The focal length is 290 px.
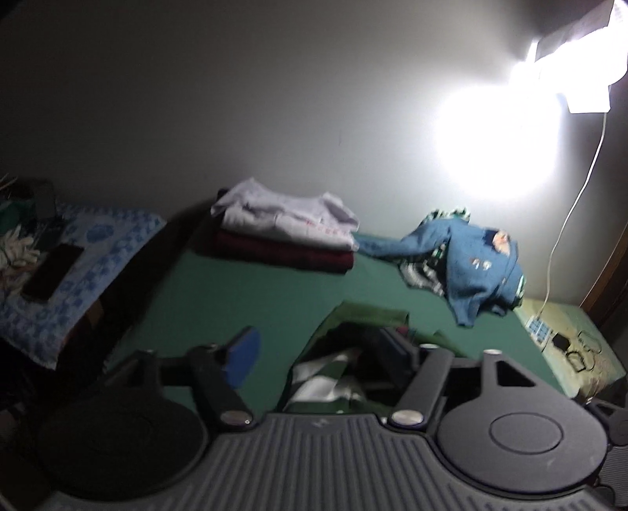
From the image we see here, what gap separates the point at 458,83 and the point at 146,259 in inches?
37.18

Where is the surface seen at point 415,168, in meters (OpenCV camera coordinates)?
(0.232, -0.240, 0.692)

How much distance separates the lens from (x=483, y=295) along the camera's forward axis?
0.547m

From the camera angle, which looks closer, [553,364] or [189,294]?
[189,294]

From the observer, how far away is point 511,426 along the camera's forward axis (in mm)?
51

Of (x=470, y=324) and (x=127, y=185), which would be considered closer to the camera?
(x=470, y=324)

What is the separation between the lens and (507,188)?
73.1 centimetres

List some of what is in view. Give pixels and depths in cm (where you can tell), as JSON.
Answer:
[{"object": "bright lamp", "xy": [573, 66]}, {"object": "green-covered bed", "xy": [243, 302], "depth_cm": 45.7}]

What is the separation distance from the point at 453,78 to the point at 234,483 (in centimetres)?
79.4

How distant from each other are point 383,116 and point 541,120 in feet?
1.688

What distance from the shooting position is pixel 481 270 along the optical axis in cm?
58.5

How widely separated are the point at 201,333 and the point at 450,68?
76.8 centimetres

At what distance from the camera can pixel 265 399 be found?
0.325 metres

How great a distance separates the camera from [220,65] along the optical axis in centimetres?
51.6

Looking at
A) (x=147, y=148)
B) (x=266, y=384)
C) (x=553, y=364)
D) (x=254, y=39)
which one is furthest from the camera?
(x=553, y=364)

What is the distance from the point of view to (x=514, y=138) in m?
0.649

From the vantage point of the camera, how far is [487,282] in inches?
22.17

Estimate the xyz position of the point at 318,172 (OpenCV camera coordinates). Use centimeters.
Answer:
(-1.2, -21.7, 68.1)
